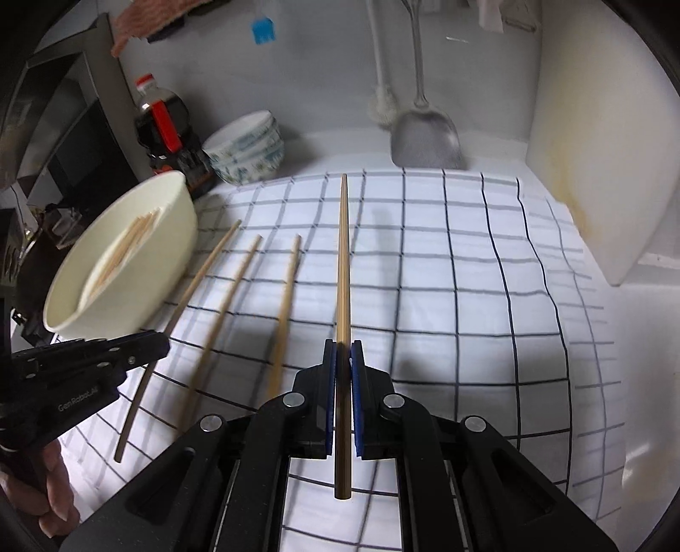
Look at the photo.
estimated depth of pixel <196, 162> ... 36 centimetres
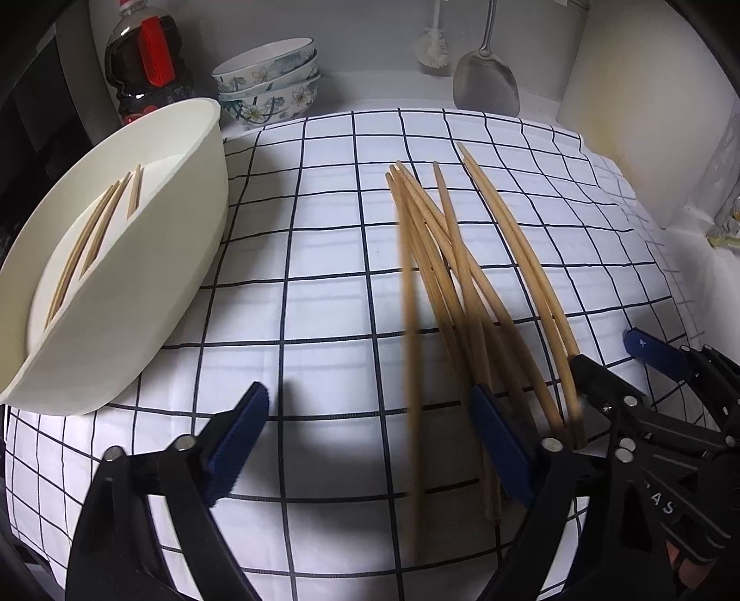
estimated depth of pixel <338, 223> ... 18 centimetres
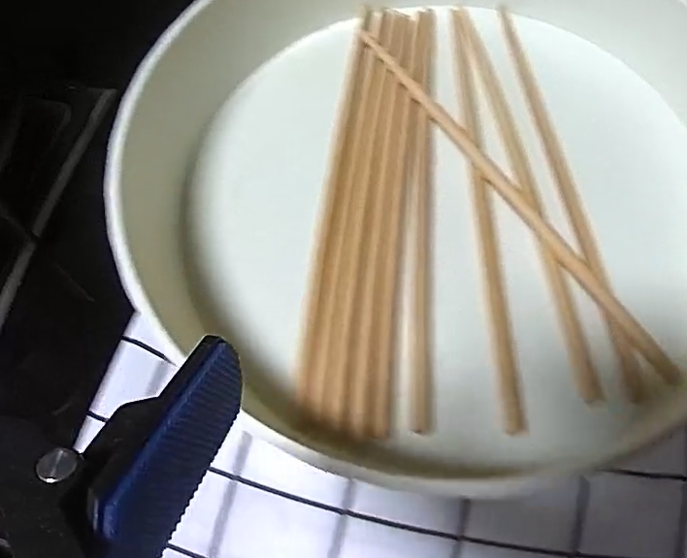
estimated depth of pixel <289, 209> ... 28 centimetres
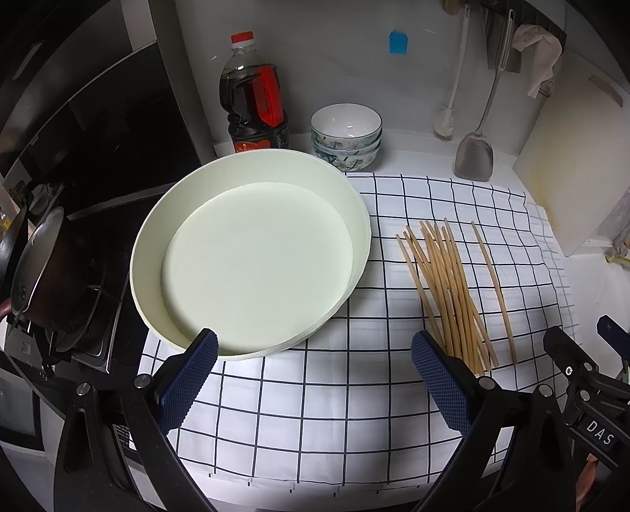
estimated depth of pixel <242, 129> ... 32 centimetres
